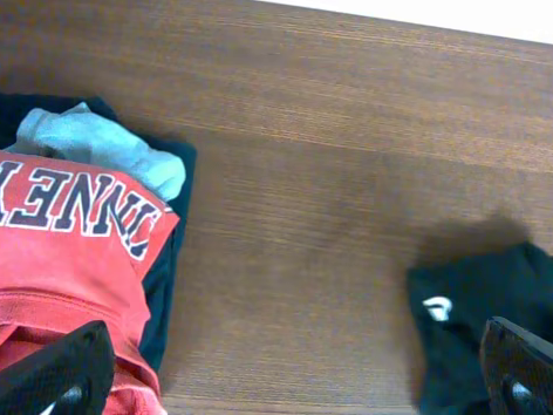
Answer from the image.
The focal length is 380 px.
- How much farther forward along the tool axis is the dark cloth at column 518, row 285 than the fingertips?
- roughly 20.1 cm
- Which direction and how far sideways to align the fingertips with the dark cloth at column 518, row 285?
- 19.6 cm right
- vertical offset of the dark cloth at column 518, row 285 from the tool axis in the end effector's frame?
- 14.1 cm down
